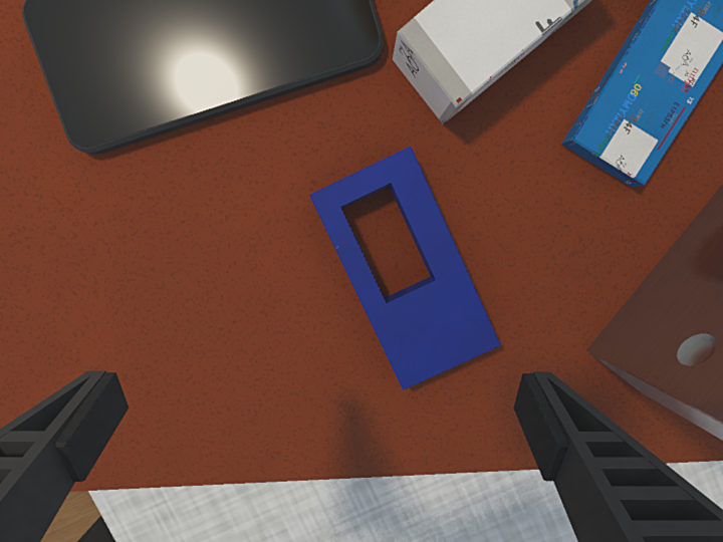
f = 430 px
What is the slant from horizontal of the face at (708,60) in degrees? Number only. 0
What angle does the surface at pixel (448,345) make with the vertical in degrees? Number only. 90
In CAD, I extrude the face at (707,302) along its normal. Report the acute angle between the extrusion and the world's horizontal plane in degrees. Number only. 0
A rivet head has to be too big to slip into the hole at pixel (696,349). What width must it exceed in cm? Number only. 1.4
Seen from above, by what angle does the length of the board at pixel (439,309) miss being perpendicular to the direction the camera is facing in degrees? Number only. 65
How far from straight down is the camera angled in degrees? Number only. 6
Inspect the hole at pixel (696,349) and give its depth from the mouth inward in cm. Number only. 0.3
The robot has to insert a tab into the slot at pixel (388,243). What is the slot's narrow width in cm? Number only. 2.4
